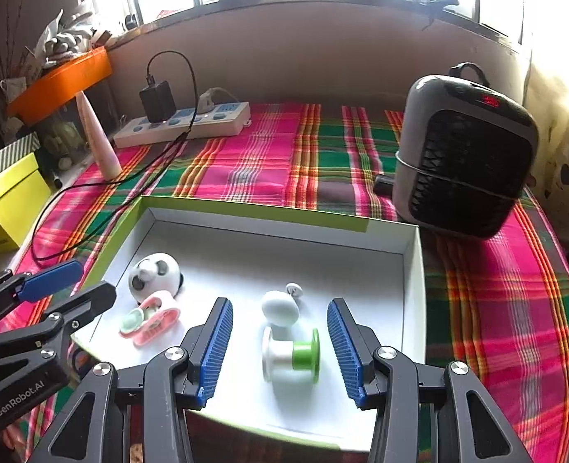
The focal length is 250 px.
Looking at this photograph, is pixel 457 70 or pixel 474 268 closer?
pixel 457 70

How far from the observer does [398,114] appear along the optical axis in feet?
1.229

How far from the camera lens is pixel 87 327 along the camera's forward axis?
0.499 feet

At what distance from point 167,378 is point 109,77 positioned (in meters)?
0.662

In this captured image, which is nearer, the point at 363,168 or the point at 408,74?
the point at 363,168

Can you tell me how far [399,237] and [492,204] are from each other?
0.284 ft

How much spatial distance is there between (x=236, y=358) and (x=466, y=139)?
0.701 feet

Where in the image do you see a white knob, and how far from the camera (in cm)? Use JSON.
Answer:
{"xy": [279, 308], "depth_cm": 14.8}

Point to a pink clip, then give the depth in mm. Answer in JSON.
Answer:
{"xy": [152, 322], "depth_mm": 150}

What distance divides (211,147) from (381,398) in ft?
1.121

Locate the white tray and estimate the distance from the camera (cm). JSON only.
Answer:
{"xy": [413, 294], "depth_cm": 14.9}

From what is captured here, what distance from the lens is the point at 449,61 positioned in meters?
0.324

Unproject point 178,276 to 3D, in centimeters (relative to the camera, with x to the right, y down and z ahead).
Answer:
(-8.2, 3.4, 18.1)

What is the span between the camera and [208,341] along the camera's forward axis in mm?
82

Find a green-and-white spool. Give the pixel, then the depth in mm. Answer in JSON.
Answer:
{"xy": [291, 355], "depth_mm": 125}

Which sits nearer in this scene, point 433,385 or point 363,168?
point 433,385

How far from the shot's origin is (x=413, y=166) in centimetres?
16.6

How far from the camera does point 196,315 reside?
170 mm

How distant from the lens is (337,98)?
0.434 metres

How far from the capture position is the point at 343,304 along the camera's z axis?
109 mm

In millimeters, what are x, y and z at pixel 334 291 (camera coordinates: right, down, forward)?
(36, 43, 175)
